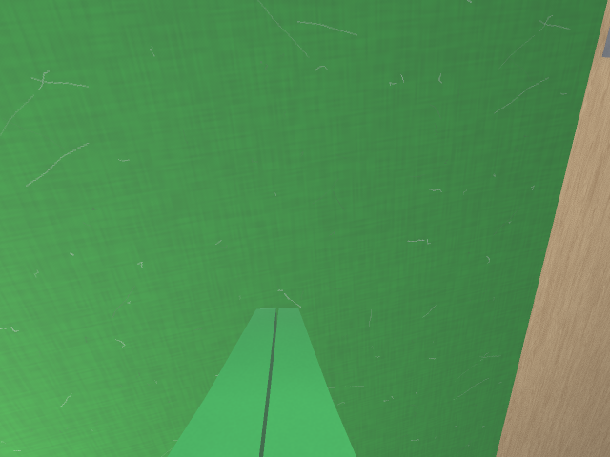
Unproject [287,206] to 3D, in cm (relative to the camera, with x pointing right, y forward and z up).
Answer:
(-1.3, 30.4, 1.7)

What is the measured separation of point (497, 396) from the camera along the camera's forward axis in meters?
0.491

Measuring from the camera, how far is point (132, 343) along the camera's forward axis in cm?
32.6

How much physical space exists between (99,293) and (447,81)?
302 millimetres

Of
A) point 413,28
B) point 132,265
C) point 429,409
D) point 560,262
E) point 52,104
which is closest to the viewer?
point 52,104

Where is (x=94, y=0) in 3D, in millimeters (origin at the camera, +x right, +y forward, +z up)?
(-115, 218, 125)

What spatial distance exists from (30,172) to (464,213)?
1.078 feet

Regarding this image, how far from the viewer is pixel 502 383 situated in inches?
18.95

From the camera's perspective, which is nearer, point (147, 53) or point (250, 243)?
point (147, 53)

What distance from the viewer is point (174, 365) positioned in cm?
34.7

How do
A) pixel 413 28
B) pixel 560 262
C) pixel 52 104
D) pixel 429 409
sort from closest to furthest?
pixel 52 104
pixel 413 28
pixel 429 409
pixel 560 262

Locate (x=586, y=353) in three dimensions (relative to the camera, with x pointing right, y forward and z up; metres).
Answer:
(1.553, 2.193, -0.691)

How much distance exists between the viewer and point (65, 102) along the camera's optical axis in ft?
0.777

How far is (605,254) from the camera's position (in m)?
1.854

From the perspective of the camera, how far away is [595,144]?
1.542 m

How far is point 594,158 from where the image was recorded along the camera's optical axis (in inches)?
61.94

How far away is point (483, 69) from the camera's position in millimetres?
292

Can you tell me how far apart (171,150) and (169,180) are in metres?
0.021

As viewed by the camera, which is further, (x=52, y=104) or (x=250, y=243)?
(x=250, y=243)

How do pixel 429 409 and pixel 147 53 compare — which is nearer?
pixel 147 53

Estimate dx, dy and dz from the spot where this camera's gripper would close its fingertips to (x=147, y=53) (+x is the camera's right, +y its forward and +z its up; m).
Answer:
(-0.084, 0.099, 0.133)

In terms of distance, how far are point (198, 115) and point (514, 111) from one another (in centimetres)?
24.2

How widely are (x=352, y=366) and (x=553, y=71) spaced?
31.2 cm

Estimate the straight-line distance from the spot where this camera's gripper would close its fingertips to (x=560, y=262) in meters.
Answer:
2.038

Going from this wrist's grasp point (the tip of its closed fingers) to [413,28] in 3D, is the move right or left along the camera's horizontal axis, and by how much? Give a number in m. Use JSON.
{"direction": "right", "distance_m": 0.082}

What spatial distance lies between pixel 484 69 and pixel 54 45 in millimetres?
281

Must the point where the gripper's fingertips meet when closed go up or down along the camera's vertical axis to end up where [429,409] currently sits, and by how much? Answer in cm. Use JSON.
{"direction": "down", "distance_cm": 18.4}
